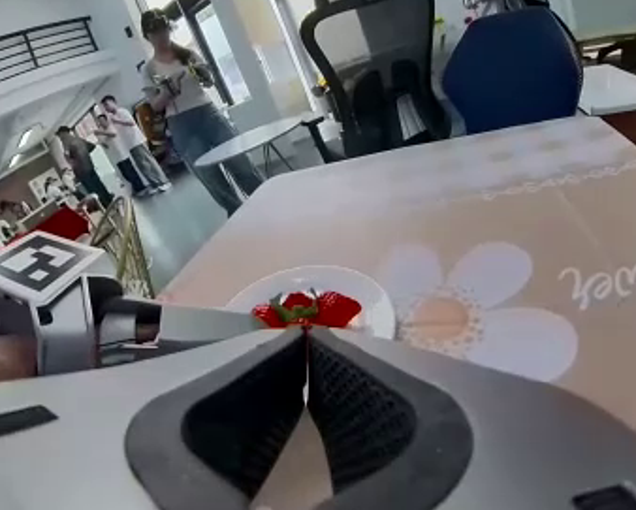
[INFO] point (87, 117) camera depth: 158 inches
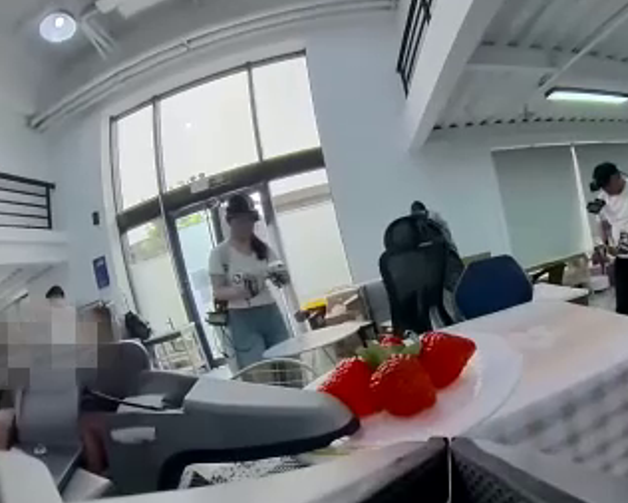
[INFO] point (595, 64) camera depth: 78 inches
